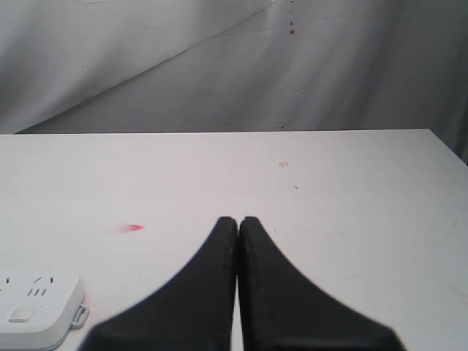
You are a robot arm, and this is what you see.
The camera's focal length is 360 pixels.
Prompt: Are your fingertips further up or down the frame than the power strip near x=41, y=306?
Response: up

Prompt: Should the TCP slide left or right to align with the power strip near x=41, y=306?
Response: left

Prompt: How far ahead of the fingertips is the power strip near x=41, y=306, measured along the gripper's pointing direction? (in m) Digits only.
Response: 0.147

